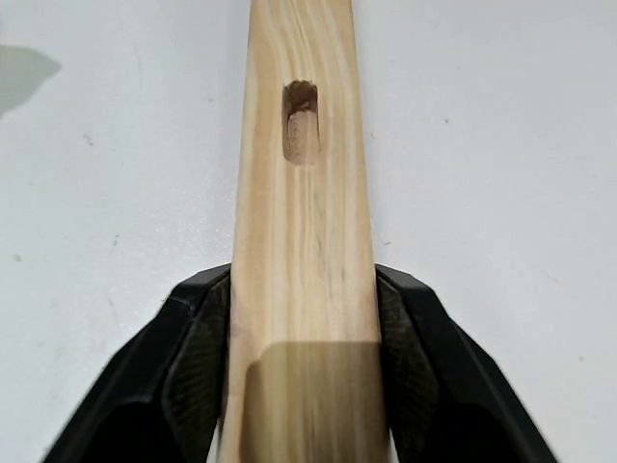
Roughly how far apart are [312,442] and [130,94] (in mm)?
133

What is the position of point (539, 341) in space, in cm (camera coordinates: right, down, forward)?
(7.3, 2.9, 9.2)

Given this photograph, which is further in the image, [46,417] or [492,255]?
[492,255]

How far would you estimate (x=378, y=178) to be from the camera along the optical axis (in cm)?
10.6

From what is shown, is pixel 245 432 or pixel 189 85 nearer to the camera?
pixel 245 432

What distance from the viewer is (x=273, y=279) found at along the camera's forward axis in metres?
0.081

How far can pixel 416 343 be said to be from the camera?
6.1cm

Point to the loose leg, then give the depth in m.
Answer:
[300, 222], 0.086 m

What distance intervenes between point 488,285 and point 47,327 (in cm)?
13.4

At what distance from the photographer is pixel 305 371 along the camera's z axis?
7.3cm

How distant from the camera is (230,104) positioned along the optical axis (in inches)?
4.41

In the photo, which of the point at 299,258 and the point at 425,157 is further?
the point at 425,157

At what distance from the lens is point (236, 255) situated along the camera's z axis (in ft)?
0.276

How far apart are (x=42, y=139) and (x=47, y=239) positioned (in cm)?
4.0

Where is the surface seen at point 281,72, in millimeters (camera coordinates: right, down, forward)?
(-8, -61, 101)

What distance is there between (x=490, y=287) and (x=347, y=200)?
0.183ft

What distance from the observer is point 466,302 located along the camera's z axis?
0.095 meters

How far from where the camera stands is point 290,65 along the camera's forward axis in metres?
0.102
